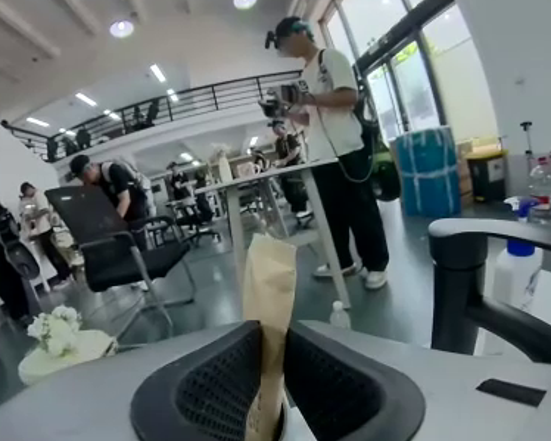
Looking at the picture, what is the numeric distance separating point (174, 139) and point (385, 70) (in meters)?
4.718

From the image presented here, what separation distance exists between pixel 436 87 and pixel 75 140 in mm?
8462

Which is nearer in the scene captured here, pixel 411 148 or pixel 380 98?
pixel 411 148

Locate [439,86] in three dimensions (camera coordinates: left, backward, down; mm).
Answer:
(-2343, -2444, -1865)

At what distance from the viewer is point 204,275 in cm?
204.2

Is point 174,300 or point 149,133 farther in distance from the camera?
point 149,133

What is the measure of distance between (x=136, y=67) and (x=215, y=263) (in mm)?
5498

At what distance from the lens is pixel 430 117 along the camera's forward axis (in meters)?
2.800

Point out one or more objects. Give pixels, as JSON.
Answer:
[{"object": "toothbrush", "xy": [270, 303]}]

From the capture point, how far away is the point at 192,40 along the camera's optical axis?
4388 mm

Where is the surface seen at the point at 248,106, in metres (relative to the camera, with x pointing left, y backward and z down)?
(0.640, -4.936, -2.732)

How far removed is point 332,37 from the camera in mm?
4235

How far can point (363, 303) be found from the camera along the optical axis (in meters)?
1.175

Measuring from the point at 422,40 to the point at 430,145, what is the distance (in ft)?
6.558

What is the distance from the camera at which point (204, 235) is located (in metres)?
3.533

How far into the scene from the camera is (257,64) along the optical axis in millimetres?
4962

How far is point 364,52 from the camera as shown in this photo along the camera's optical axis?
3.405 m

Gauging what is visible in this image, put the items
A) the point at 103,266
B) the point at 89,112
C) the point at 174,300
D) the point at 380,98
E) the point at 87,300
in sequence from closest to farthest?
the point at 103,266 < the point at 174,300 < the point at 87,300 < the point at 380,98 < the point at 89,112
